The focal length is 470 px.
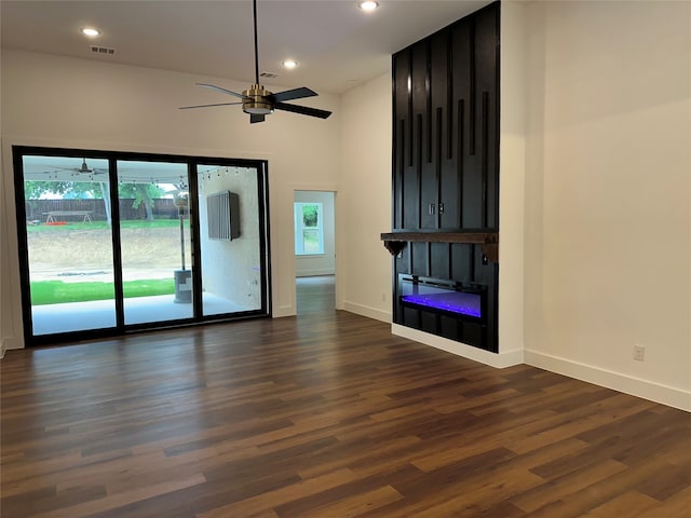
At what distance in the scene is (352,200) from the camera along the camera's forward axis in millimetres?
7668

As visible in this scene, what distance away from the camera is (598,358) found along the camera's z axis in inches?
165

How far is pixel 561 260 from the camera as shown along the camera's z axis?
446 centimetres

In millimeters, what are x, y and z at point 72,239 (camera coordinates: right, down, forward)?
(-3533, -259, 6121)

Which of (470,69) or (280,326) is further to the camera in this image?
(280,326)

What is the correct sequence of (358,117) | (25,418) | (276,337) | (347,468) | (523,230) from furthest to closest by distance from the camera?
(358,117) > (276,337) > (523,230) > (25,418) > (347,468)

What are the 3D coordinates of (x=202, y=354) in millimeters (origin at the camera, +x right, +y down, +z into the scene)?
(-1613, 1077, 5324)

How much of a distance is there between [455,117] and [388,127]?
183 cm

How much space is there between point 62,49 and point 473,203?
16.7 ft

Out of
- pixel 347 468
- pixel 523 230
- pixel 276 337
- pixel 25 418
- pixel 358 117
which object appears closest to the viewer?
pixel 347 468

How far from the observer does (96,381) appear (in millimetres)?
4426

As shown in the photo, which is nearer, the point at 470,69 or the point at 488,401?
the point at 488,401

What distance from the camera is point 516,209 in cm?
471

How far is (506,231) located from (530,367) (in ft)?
4.52

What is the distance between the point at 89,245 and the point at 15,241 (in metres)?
0.81

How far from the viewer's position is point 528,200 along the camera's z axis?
15.5ft

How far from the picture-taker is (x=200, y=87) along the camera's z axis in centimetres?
668

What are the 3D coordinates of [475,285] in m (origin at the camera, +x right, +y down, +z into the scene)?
(1.36, 0.28, 4.92)

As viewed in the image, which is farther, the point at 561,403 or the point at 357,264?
the point at 357,264

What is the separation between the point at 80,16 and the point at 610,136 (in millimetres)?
5138

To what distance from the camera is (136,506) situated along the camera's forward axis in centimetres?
243

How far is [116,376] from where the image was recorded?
4.58 metres

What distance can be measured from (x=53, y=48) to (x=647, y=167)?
6.35 m
